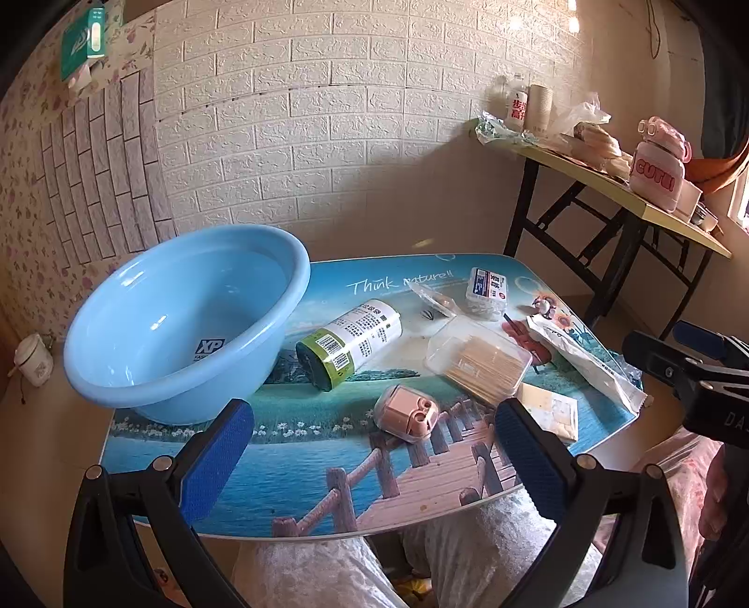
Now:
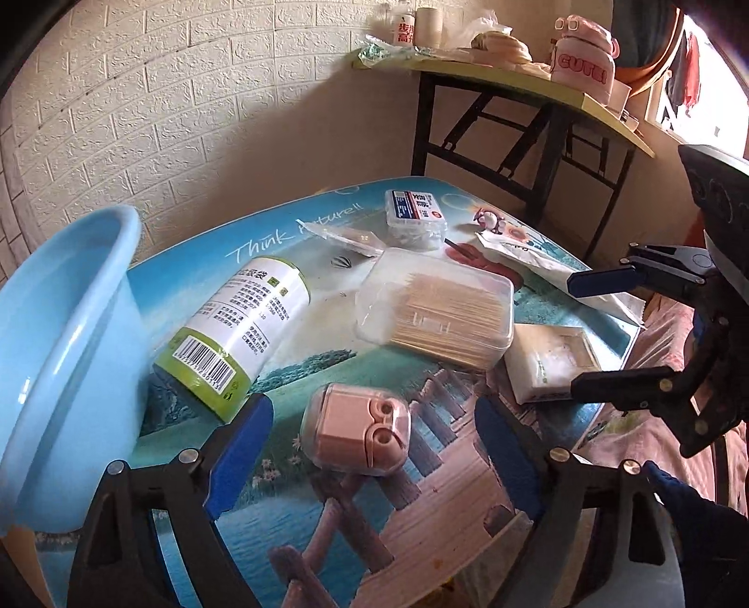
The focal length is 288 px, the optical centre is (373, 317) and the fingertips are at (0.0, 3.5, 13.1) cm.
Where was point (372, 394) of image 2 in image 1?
[422, 395]
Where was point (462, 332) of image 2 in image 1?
[489, 380]
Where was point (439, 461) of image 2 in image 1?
[447, 449]
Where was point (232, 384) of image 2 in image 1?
[345, 368]
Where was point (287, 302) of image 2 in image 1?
[388, 332]
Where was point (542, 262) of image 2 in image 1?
[568, 348]
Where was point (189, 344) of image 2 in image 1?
[327, 339]
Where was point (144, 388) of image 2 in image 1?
[278, 355]
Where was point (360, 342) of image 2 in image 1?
[424, 369]
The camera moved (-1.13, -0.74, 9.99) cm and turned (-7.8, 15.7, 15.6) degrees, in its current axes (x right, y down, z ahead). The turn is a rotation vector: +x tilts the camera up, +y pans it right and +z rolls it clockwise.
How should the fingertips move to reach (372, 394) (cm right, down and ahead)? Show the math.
Same point in image 1: (422, 395)
Lens distortion: small
Without the rotation = (422, 395) rotated by (7.8, -15.7, -15.6) degrees = (356, 349)
Parallax in y = 349 - 394 = -45 px
Pixels from centre = 349 - 317 = 32 px
Depth = (focal length * move down - pixels from centre * move ahead) / parallax = (288 * (-0.74) - 32 * 9.99) / (-45) = (-213.12 - 319.68) / (-45) = -532.8 / (-45) = 11.8 cm
Right of the camera = (x - centre x) * depth / focal length = (372 - 373) * 11.8 / 288 = 0.0 cm
Down from the camera = (y - centre y) * depth / focal length = (394 - 317) * 11.8 / 288 = 3.2 cm
From the fingertips = (right, down, depth) - fingertips = (0.0, 3.2, 11.8) - (0.0, 3.5, 13.1) = (0.0, -0.3, -1.3) cm
Between the fingers? yes
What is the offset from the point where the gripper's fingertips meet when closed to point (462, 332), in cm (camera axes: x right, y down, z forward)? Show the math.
Same point in image 1: (489, 380)
Lens distortion: too large to triangulate
Depth by eye ≈ 16.6 cm
Right of the camera ≈ 5.3 cm
Down from the camera ≈ 0.9 cm
From the fingertips = (right, down, depth) - fingertips = (5.3, 0.9, 16.6) - (0.0, 3.5, 13.1) = (5.3, -2.6, 3.5) cm
Between the fingers? no
